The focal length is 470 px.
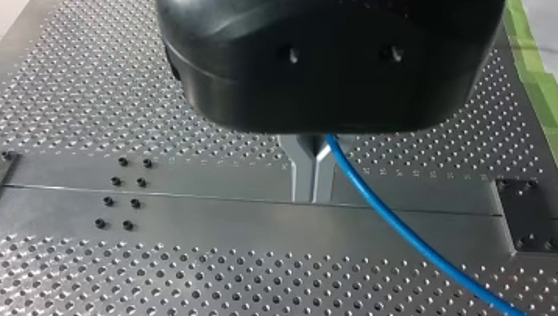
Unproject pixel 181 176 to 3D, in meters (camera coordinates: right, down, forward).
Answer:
(-0.116, 0.022, 0.564)

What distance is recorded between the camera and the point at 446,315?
456mm

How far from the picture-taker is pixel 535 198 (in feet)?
1.80

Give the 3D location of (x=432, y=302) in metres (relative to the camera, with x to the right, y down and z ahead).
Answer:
(0.151, 0.143, 0.465)

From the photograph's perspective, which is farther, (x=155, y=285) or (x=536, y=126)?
(x=536, y=126)

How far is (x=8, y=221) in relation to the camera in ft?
1.70

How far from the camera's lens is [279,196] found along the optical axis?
54.7cm

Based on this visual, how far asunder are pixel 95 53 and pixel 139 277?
395 millimetres

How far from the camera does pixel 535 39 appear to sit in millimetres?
766

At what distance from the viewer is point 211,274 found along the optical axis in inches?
18.84

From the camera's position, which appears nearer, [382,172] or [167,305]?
[167,305]

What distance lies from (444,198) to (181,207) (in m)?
0.30

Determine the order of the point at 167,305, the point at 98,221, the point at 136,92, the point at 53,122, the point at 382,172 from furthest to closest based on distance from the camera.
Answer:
the point at 136,92 > the point at 53,122 > the point at 382,172 > the point at 98,221 > the point at 167,305

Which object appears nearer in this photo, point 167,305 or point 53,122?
point 167,305

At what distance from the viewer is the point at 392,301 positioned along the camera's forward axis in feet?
1.52

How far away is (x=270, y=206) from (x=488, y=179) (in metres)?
0.27

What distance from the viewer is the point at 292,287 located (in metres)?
0.47

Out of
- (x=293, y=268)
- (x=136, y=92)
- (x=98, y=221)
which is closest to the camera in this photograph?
(x=293, y=268)

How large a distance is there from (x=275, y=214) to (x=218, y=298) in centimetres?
11.6

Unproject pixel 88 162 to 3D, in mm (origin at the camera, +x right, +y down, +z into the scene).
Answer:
(-232, 6, 576)

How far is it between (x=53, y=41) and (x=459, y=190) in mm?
626

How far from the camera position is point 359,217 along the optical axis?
20.88 inches

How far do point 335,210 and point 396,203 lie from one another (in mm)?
72
